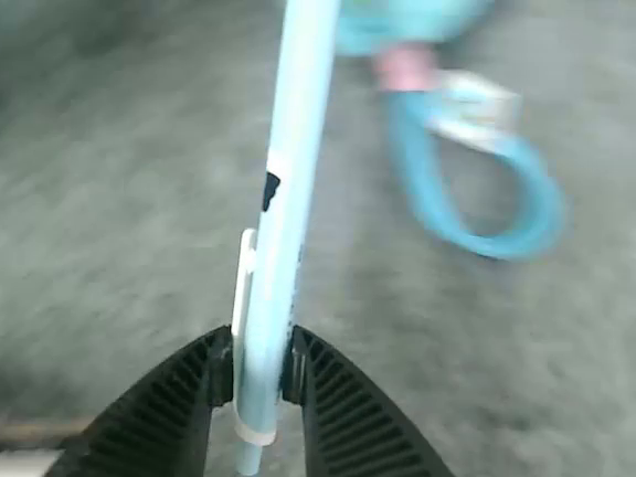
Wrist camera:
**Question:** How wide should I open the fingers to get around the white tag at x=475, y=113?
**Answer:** 2.7 cm

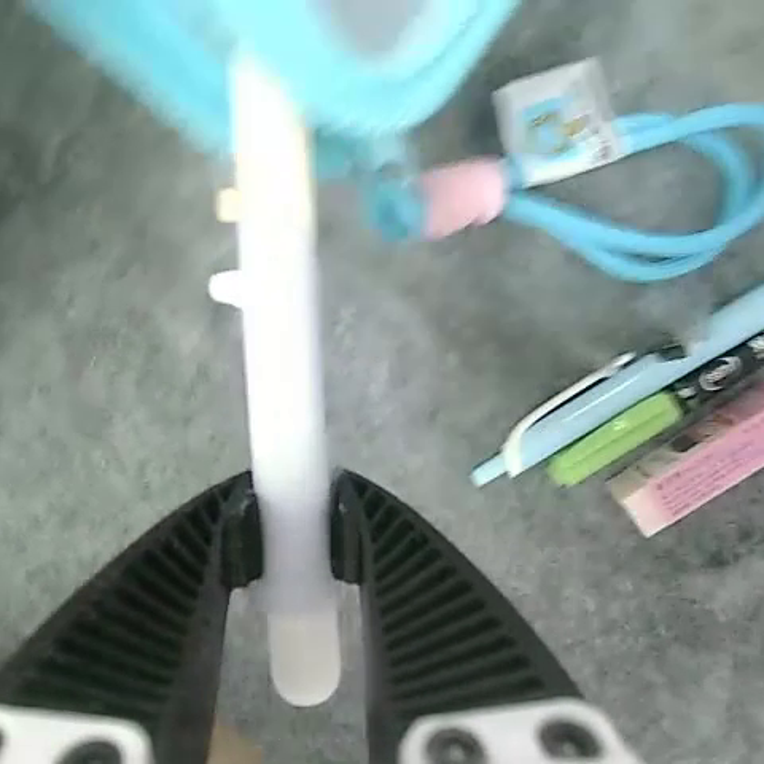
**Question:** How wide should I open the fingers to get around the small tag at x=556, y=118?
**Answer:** 3.1 cm

